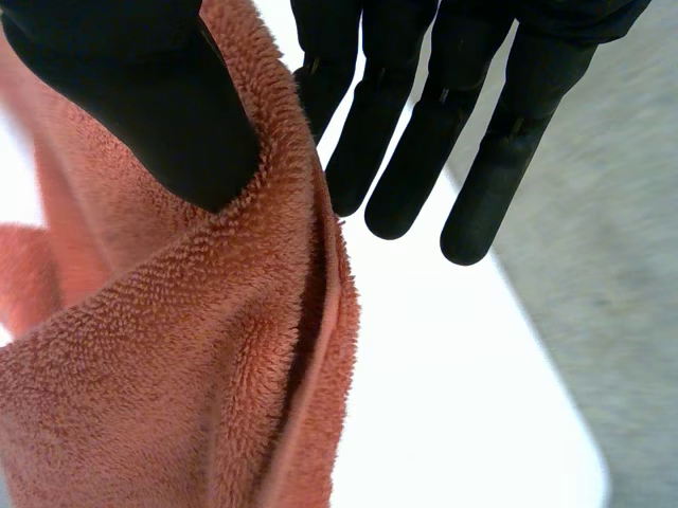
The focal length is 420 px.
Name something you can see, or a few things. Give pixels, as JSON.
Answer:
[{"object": "towel", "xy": [160, 370]}]

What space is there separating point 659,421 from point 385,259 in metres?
0.453

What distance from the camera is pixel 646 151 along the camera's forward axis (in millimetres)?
522

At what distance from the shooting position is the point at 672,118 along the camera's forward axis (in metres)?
0.500

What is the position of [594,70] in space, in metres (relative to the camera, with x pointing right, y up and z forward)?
(0.341, 0.237, 0.543)

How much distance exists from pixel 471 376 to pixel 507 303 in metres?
0.193

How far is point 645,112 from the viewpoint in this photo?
51.6 cm

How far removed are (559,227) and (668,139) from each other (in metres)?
0.164

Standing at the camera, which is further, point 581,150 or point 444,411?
point 581,150

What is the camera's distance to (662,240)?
0.527 meters

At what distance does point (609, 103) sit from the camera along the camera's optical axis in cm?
53.9

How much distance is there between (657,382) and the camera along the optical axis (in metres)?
0.557

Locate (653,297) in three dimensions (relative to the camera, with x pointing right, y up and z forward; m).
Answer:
(0.418, -0.062, 0.544)

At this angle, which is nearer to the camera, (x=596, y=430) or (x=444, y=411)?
(x=444, y=411)

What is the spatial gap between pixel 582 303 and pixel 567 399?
0.496 feet

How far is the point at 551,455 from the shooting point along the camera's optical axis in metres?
0.527

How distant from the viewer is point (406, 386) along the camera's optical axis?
0.411m
